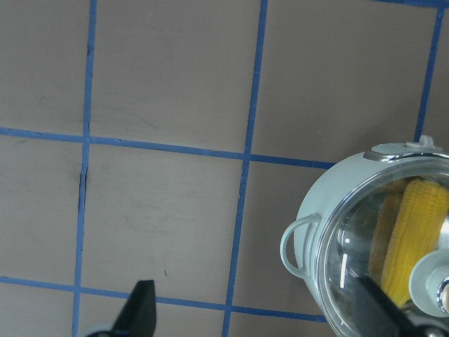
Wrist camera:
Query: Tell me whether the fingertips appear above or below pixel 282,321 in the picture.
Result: above
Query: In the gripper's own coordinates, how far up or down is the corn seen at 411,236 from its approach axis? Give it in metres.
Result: down by 0.047
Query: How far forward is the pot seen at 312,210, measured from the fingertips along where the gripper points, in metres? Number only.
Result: 0.235
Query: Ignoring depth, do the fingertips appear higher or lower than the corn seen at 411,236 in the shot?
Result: lower
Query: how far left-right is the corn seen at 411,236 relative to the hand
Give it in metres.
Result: right by 0.211
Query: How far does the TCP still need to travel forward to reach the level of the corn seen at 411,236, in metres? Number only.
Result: 0.227
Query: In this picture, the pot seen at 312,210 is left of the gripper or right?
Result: right
